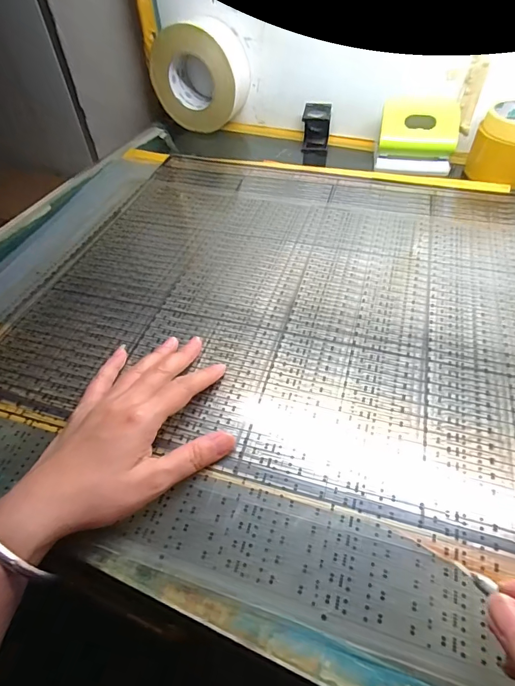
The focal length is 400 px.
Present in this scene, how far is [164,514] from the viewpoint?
259 mm

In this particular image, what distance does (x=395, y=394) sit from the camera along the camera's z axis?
308 mm

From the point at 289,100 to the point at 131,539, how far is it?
0.66 m

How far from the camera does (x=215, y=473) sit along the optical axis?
0.897ft

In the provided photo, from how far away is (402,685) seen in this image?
20.3 cm

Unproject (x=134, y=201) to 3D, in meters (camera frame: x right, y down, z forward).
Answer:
(-0.162, -0.185, 0.521)

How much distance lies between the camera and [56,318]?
38.0cm

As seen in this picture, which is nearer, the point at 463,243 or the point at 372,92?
the point at 463,243

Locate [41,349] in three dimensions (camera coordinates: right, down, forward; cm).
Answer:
(-19.3, 0.6, 35.5)

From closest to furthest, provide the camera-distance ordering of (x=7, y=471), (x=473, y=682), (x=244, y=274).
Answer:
(x=473, y=682)
(x=7, y=471)
(x=244, y=274)

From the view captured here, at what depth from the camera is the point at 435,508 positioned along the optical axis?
0.25 m

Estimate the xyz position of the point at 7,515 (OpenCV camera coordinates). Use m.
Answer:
(-0.142, 0.098, 0.226)

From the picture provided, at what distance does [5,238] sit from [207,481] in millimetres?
407

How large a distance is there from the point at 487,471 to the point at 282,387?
0.15 metres

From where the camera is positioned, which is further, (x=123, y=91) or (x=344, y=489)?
(x=123, y=91)

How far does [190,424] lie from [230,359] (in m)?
0.07

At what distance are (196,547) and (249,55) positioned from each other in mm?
668

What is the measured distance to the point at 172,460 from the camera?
0.844ft

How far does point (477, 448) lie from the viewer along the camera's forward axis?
0.903 ft

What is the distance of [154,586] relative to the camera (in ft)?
0.78

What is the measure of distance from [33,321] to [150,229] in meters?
0.18

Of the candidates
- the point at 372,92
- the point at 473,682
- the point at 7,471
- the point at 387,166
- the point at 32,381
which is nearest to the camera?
the point at 473,682

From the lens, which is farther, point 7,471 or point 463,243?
point 463,243
